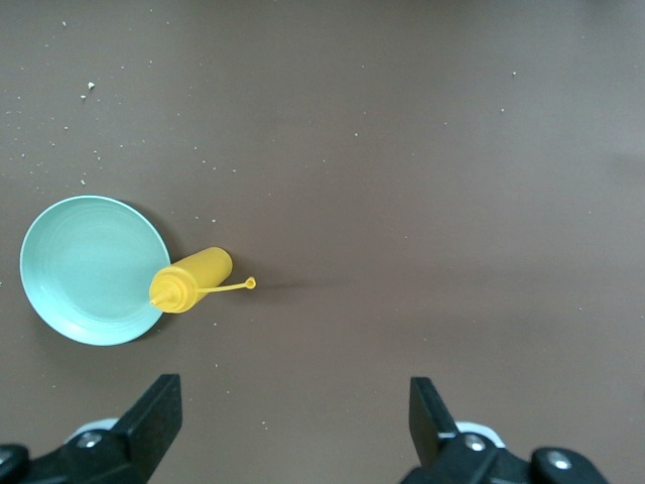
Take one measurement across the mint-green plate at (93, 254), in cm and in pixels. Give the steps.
Physical span ~ 19.5 cm
Edges: (81, 341), (104, 198)
Span in the image = sqrt((104 - 81)**2 + (341 - 198)**2) = 145 px
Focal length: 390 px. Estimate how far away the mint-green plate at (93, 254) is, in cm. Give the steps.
Distance = focal length * physical span / span in the image = 390 * 19.5 / 145 = 52.4 cm
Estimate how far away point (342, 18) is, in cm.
47.3
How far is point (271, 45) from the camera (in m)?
0.479
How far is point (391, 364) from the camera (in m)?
0.537
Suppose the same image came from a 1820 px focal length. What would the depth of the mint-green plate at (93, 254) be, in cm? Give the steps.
Distance = focal length * physical span / span in the image = 1820 * 19.5 / 145 = 244.8 cm
